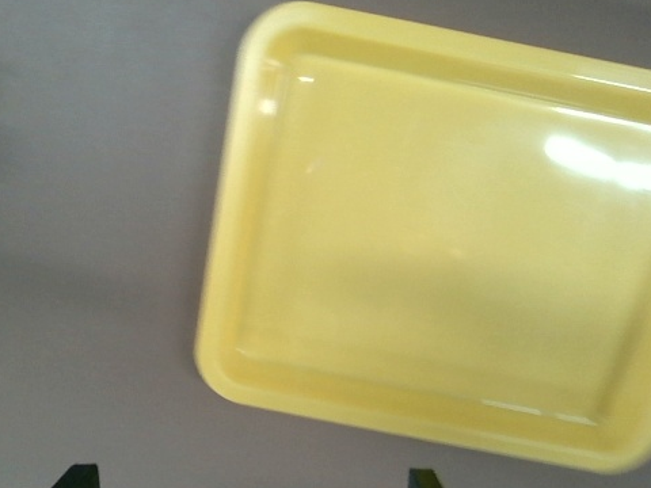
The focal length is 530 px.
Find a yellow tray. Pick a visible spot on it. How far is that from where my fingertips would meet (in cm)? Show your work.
Where the fingertips would meet: pixel (259, 479), depth ≈ 16.4 cm
Yellow tray: pixel (467, 252), depth ≈ 36.8 cm
Ahead = object depth - fingertip depth = 36.8 - 16.4 = 20.4 cm
Right of the fingertips ≈ 13.3 cm
Down from the fingertips ≈ -8.5 cm
Distance = √(ahead² + right² + down²) = √(20.4² + 13.3² + (-8.5)²) = 25.8 cm
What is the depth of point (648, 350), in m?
0.370
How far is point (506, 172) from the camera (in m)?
0.354
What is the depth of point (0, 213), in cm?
37.7
